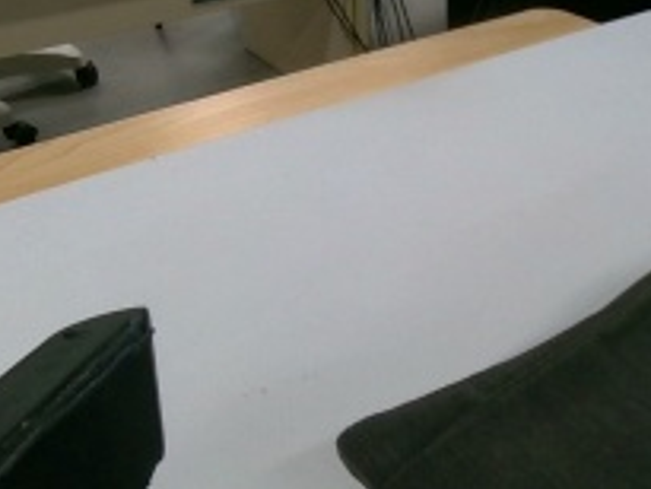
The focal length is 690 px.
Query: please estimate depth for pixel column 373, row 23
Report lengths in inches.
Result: About 65 inches from the camera.
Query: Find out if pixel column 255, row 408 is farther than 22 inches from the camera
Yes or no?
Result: No.
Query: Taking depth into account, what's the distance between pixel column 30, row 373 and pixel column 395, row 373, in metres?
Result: Roughly 0.17 metres in a straight line.
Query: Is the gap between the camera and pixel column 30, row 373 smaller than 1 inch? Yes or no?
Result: No.
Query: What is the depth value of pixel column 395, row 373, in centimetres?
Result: Roughly 23 centimetres from the viewpoint.
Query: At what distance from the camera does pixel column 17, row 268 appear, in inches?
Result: That's 12 inches.
